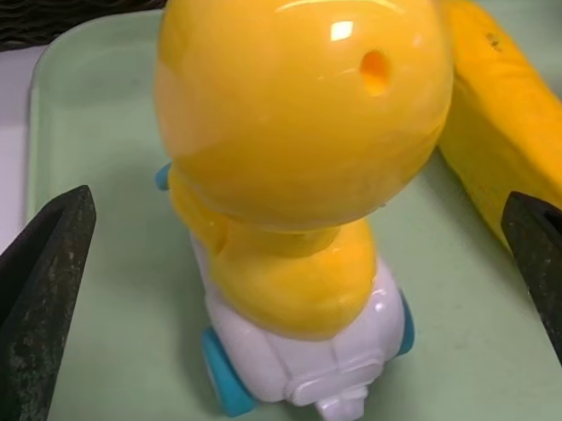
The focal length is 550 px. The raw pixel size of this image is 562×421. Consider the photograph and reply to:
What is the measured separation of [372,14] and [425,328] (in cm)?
12.0

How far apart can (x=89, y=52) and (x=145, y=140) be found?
55mm

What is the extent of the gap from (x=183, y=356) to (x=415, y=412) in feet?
0.226

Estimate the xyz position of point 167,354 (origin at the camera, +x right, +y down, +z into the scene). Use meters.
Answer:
(-0.034, 0.043, 0.163)

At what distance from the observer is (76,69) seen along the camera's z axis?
9.09 inches

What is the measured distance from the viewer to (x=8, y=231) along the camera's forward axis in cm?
18.9

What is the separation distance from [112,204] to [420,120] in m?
0.138

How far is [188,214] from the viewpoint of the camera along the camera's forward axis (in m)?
0.134

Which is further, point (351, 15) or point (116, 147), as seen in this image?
point (116, 147)

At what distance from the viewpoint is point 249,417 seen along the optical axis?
0.504ft

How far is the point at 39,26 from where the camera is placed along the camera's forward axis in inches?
9.18

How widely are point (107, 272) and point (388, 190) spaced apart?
0.118 metres

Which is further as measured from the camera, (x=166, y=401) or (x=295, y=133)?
(x=166, y=401)

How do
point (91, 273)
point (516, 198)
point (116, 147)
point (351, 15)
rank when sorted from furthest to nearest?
1. point (116, 147)
2. point (91, 273)
3. point (516, 198)
4. point (351, 15)

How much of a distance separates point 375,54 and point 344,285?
0.198 feet

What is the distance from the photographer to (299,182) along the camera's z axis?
0.275 feet

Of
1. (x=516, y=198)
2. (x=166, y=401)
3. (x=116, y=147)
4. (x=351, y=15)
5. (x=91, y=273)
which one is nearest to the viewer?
(x=351, y=15)

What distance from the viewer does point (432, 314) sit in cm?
17.4

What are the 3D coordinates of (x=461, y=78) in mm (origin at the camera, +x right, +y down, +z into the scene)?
(60, -43, 186)

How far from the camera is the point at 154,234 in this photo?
0.188 meters

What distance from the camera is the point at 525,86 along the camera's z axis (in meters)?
0.180

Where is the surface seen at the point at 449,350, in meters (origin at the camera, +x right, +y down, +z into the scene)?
(0.050, 0.042, 0.167)
